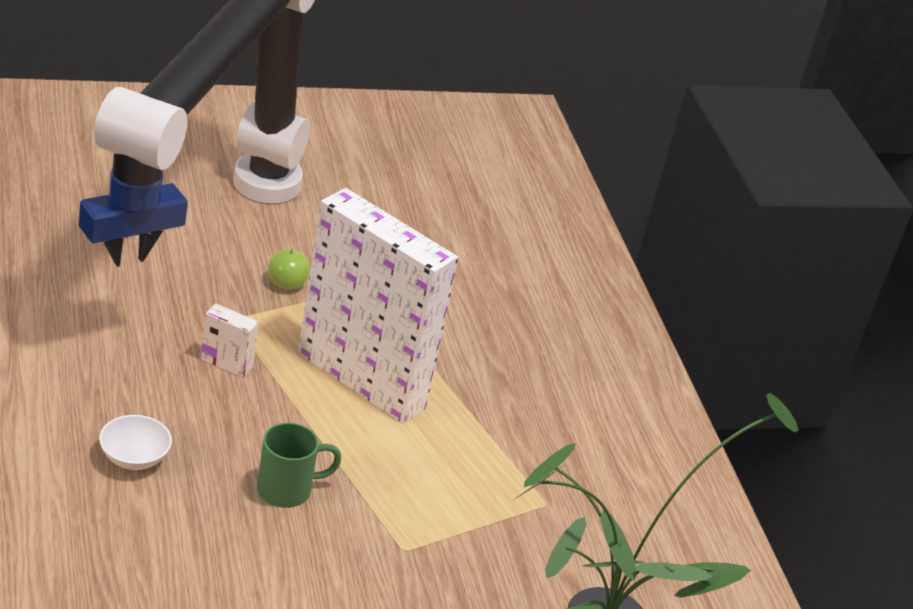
the mug near (291, 464) depth from viewpoint - 2.34 metres
depth to the bowl near (135, 441) - 2.43 metres
closer to viewer the spot at pixel (460, 268) vs the box near (376, 304) - The box near (376, 304)
the spot at pixel (412, 388) z distance from camera - 2.52 metres
